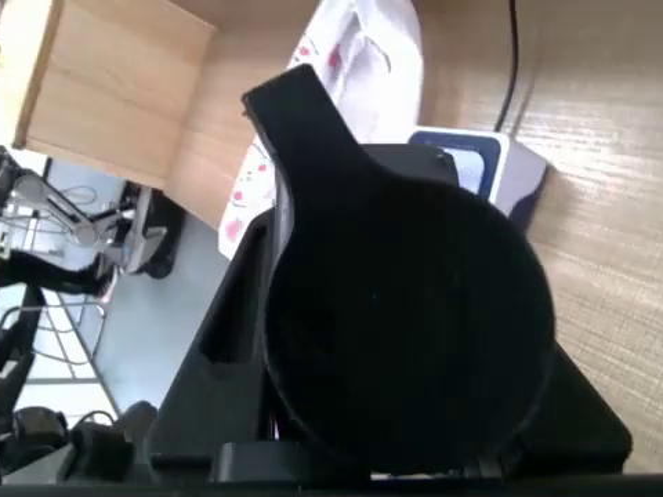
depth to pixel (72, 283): 2675 mm.
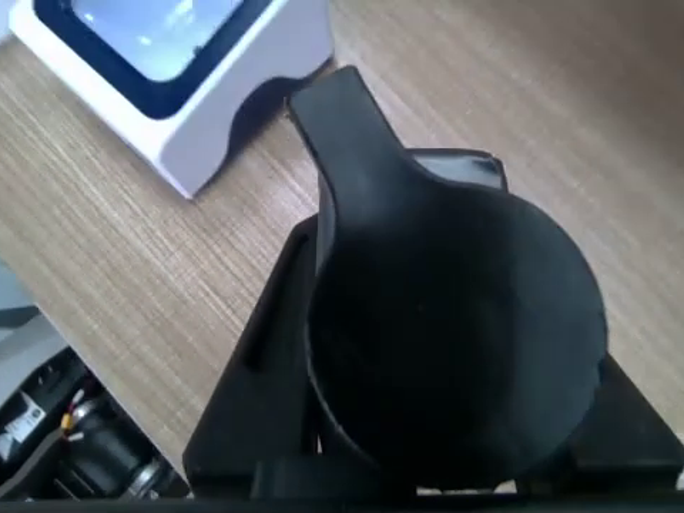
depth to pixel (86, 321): 228 mm.
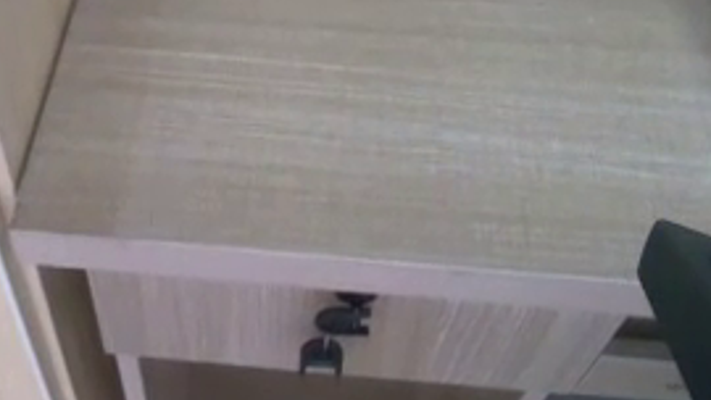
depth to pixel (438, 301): 460 mm.
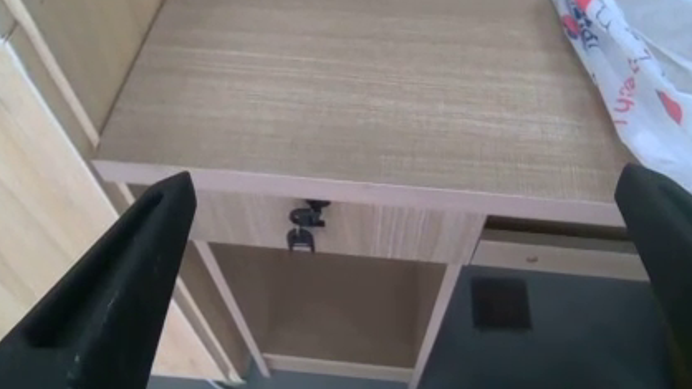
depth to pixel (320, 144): 426 mm.
